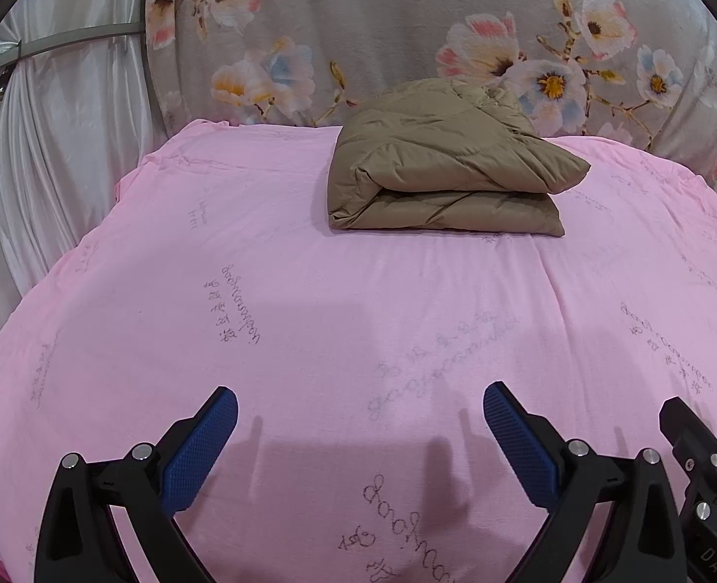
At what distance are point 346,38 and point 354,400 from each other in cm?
66.2

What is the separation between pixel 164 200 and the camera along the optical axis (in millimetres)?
420

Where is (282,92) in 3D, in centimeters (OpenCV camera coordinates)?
(-17.8, -47.1, 58.4)

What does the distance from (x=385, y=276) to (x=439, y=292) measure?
0.045 meters

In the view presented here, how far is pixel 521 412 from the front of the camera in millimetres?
84

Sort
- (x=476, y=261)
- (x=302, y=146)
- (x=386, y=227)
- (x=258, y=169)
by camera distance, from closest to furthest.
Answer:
(x=476, y=261) → (x=386, y=227) → (x=258, y=169) → (x=302, y=146)

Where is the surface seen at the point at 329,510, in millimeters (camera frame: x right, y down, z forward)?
(-13, 98, 109)

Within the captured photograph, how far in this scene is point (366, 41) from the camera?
0.465 m

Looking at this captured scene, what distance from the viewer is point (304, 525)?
102mm

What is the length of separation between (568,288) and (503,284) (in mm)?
60

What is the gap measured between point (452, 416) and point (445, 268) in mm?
129

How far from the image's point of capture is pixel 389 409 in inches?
5.86

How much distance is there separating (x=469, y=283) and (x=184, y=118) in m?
0.824

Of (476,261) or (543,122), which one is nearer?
(476,261)

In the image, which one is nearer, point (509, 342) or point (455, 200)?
point (509, 342)

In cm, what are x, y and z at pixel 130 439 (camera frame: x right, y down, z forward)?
(-14.2, 9.1, 13.0)

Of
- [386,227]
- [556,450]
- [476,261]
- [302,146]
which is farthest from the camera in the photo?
[302,146]

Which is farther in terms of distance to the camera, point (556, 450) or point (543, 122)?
point (543, 122)

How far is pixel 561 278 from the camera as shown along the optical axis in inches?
8.40

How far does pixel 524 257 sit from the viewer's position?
0.785ft

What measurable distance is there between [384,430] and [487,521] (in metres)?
0.070

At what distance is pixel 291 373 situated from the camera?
0.172 m

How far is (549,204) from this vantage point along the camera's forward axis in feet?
0.864
